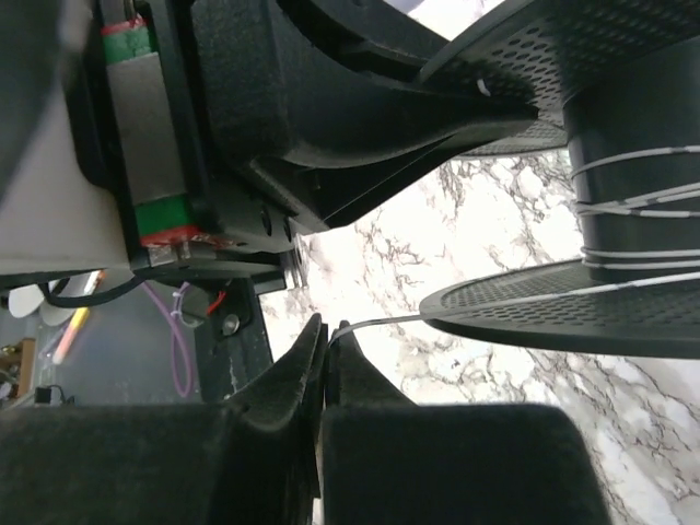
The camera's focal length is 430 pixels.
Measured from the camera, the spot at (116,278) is 821 millimeters away.
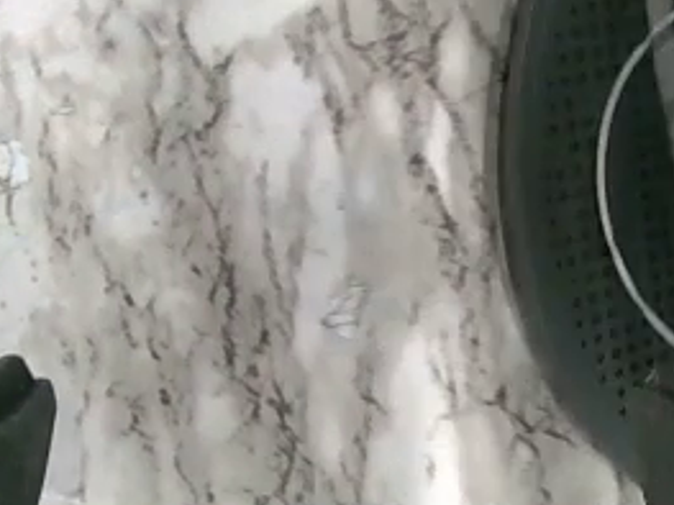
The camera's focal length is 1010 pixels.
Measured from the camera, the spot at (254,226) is 190 millimeters away.
